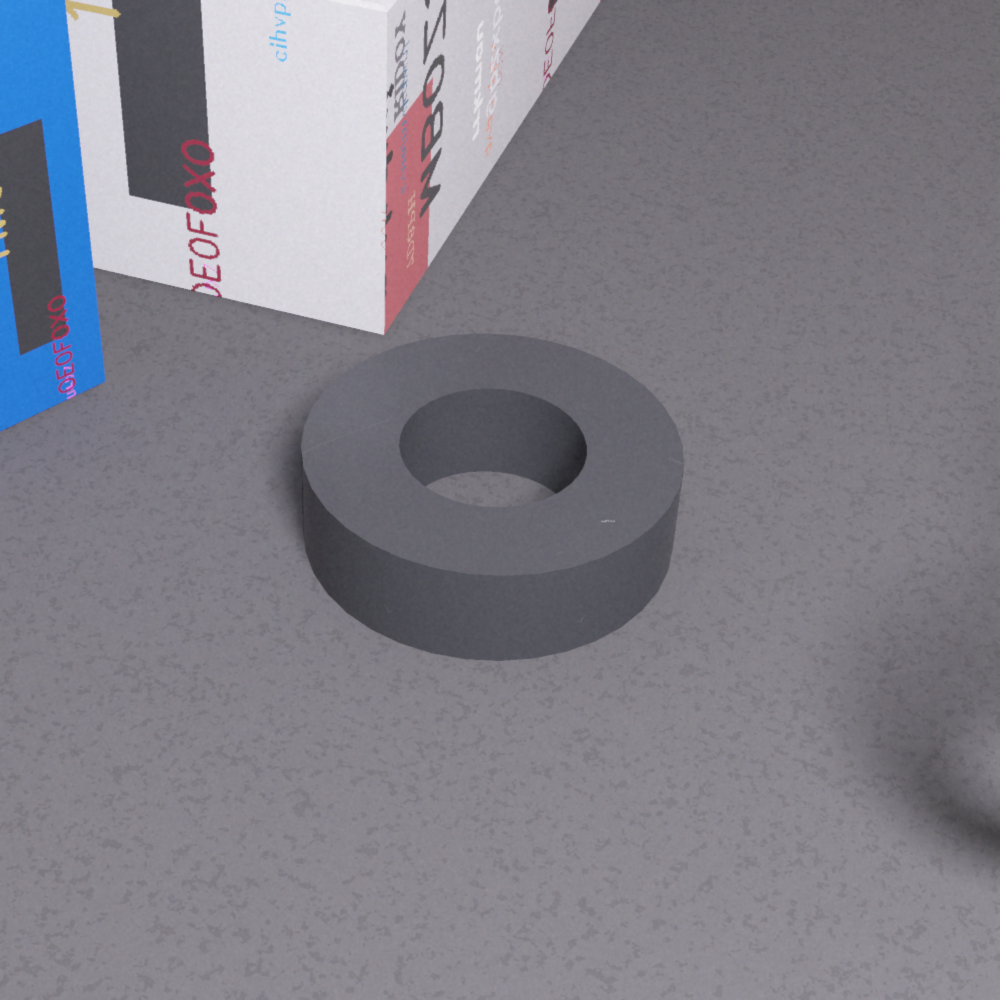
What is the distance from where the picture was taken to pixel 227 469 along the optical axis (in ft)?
1.17

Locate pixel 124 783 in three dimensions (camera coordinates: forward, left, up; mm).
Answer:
(299, 57, -43)

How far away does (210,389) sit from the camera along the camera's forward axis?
374 millimetres

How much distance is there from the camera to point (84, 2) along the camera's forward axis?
0.36 meters

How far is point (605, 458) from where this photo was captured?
33.3cm

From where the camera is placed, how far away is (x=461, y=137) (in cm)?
40.8

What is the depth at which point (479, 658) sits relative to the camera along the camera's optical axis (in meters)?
0.32

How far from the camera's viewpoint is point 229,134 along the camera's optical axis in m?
0.37

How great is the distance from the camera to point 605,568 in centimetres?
31.7

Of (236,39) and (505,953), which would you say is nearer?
(505,953)

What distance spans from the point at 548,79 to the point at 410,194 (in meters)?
0.10

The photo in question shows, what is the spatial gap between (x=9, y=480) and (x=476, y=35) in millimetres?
133

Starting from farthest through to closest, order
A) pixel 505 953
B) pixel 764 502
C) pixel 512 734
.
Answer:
pixel 764 502 → pixel 512 734 → pixel 505 953

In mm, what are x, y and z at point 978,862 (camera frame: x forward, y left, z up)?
(295, -72, -54)

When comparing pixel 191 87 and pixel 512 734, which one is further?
pixel 191 87

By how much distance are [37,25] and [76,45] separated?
0.160ft

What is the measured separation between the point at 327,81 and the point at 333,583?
9.4 centimetres

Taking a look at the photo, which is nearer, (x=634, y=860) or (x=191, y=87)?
(x=634, y=860)

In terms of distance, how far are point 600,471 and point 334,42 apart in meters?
0.09

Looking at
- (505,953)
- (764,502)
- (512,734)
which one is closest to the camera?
(505,953)

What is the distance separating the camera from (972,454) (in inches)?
14.55

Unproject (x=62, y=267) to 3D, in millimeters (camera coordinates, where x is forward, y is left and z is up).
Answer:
(351, 78, 41)

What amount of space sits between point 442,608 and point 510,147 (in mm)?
164
